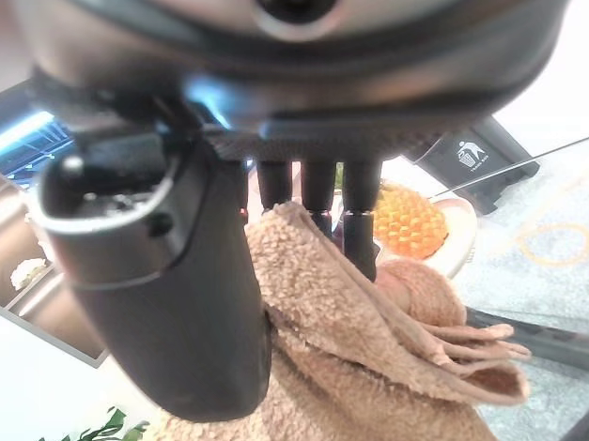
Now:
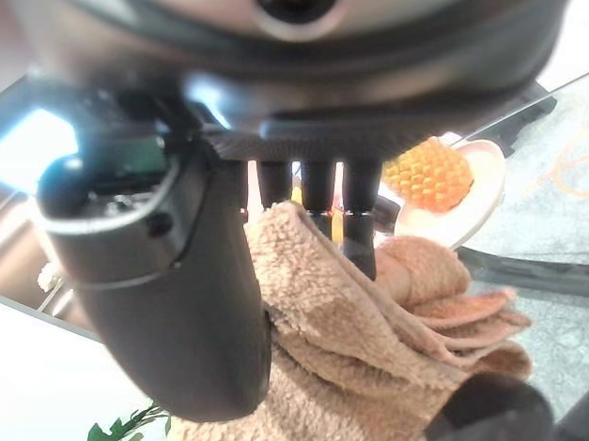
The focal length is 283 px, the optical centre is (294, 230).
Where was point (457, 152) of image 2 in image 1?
[434, 205]
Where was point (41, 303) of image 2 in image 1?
[10, 301]
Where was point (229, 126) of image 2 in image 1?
on the gripper
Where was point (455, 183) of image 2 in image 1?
[429, 235]
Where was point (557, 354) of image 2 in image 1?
[524, 417]
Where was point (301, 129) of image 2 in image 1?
on the gripper
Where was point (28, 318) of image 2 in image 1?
out of view
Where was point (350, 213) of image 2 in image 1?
on the gripper
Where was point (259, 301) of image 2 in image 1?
on the gripper
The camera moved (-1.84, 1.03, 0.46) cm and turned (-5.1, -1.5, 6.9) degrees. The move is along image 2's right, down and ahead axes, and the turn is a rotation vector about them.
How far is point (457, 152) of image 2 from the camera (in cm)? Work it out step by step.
Same point in image 1: (434, 205)
Lens distortion: small
With the camera's turn undone = (434, 205) rotated by (5.1, 1.5, -6.9) degrees = (440, 161)
Shift in x = 440 - 457 = -17 px
Pixels from centre = 440 - 294 = 146 px
Depth = (focal length * move right - pixels from centre * move ahead) / shift = (283 * (-1.84) - 146 * 0.46) / (-17) = (-520.72 - 67.16) / (-17) = -587.88 / (-17) = 34.6 cm
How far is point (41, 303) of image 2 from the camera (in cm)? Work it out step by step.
Same point in image 1: (10, 301)
Lens distortion: small
With the camera's turn undone = (10, 301) rotated by (5.1, 1.5, -6.9) degrees = (39, 305)
Shift in x = 39 - 41 = -2 px, too small to triangulate
Estimated depth ≈ 109.7 cm
